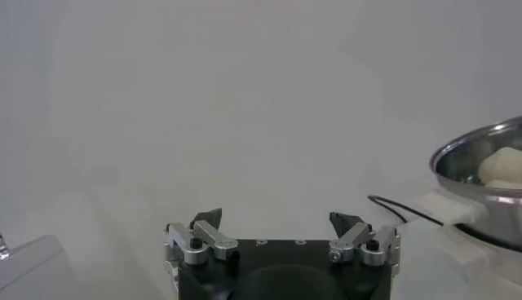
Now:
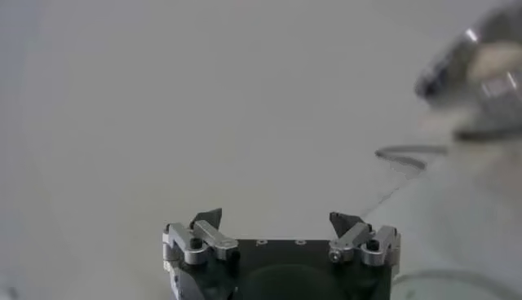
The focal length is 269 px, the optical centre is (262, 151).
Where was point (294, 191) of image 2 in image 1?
[279, 202]
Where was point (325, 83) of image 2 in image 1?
[346, 113]
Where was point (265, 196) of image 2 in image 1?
[251, 197]
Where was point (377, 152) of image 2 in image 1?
[369, 197]
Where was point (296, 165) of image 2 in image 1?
[290, 179]
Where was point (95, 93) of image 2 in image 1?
[121, 38]
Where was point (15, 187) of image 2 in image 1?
[8, 100]
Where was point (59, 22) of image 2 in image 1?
out of view
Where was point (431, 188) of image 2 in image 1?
[404, 246]
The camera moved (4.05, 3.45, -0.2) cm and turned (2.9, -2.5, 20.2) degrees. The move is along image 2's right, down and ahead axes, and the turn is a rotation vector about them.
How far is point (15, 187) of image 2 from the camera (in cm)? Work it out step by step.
In image 1: (8, 100)
Lens distortion: small
Corrected for the turn = (8, 100) rotated by (-2.9, 2.5, -20.2) degrees = (30, 200)
Disparity in x = 30 - 15 = 15 px
Pixels from centre = 30 - 262 = -232 px
Depth = (focal length * move right - pixels from centre * move ahead) / disparity = (269 * 4.05 - (-232) * (-0.2)) / 15 = (1089.45 - 46.4) / 15 = 1043.05 / 15 = 69.5 cm
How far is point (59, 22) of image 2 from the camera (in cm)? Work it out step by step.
In image 1: out of view, so can't triangulate
Estimated depth ~ 62.5 cm
